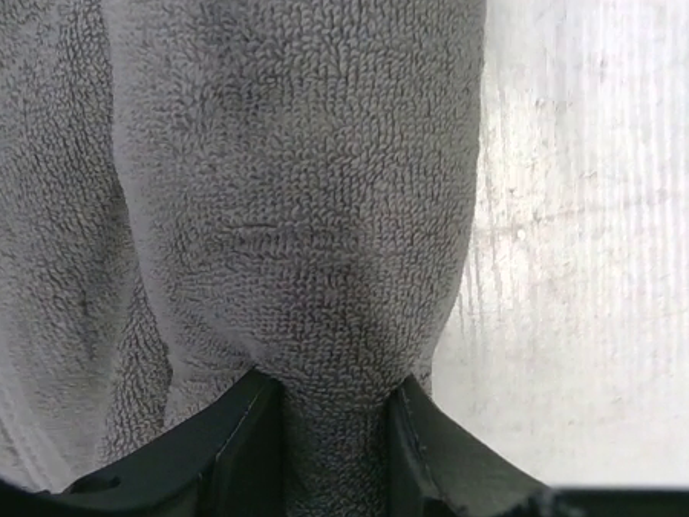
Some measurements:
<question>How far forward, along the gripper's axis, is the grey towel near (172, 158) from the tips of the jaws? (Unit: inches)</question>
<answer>0.7 inches</answer>
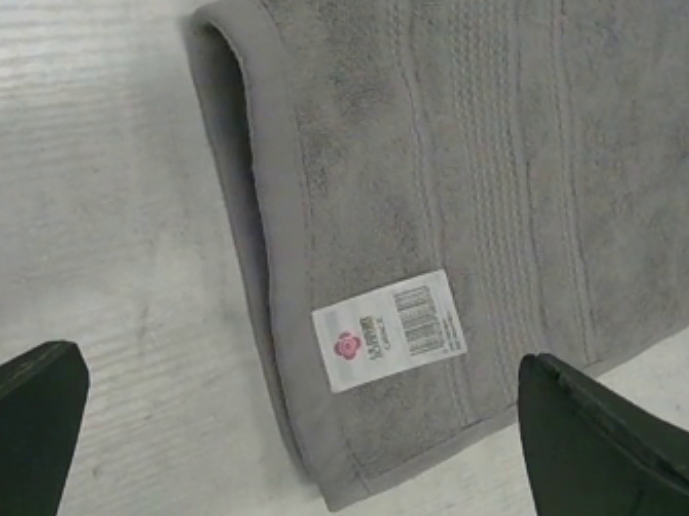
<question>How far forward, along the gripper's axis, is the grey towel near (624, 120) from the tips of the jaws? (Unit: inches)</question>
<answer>7.0 inches</answer>
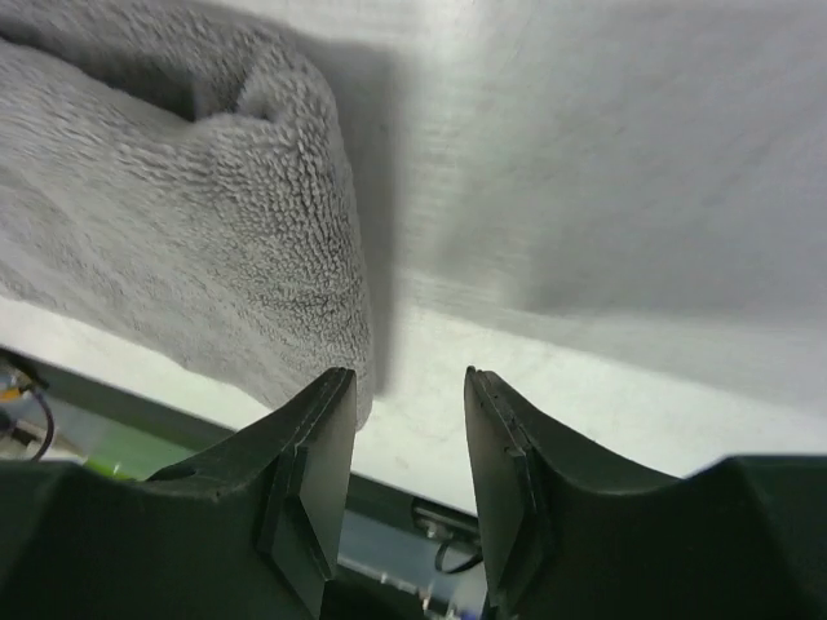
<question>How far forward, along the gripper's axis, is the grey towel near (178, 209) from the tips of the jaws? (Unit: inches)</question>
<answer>0.7 inches</answer>
